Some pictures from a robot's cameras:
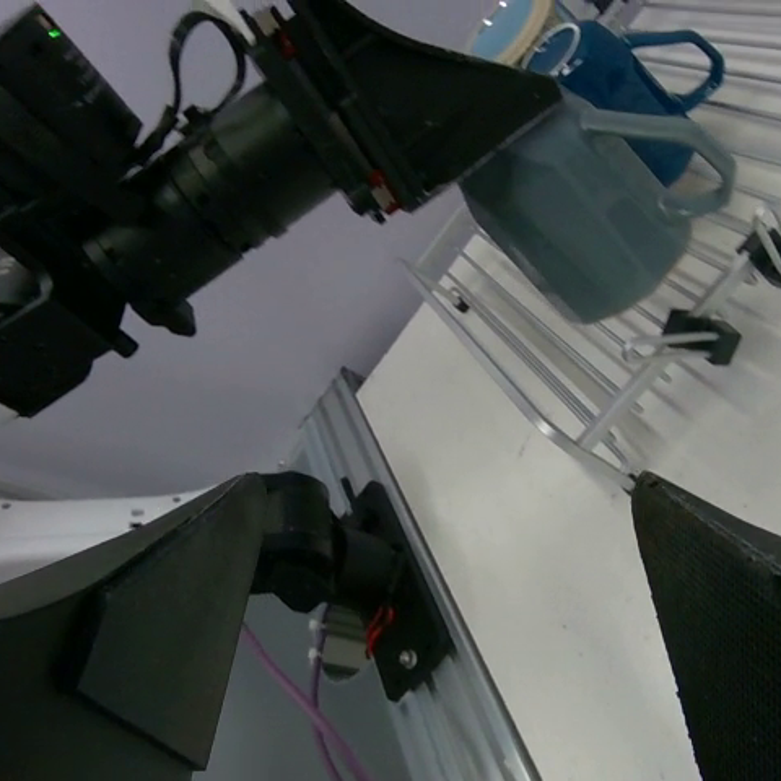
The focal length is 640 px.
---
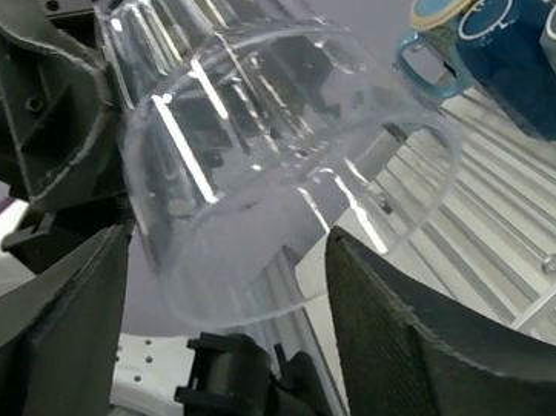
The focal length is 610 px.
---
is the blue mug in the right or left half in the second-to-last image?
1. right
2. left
1.
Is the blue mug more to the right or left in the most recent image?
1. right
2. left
1.
